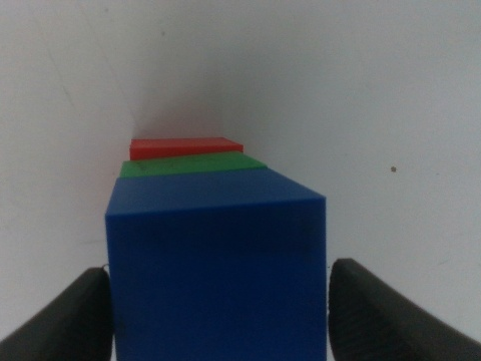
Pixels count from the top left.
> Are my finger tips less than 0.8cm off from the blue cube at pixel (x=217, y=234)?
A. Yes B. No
B.
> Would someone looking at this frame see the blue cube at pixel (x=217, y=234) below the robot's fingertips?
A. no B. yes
A.
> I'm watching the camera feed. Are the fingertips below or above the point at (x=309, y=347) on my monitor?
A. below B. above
B.
